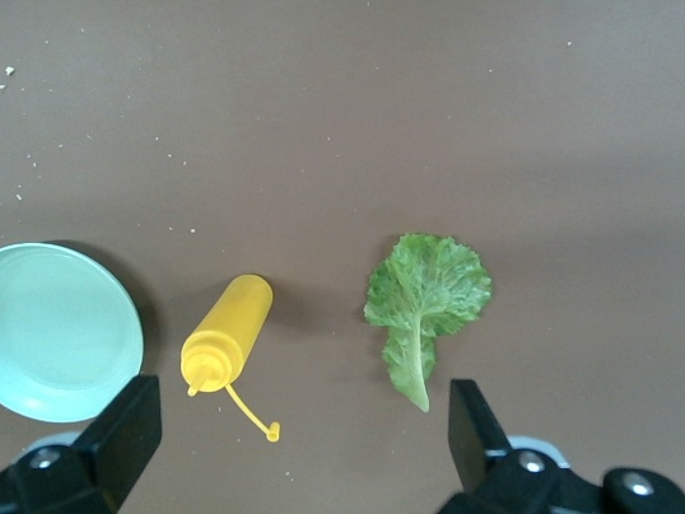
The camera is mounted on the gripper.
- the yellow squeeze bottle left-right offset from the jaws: 7 cm left.
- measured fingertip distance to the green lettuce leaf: 33 cm.
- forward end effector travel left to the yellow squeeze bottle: 21 cm.
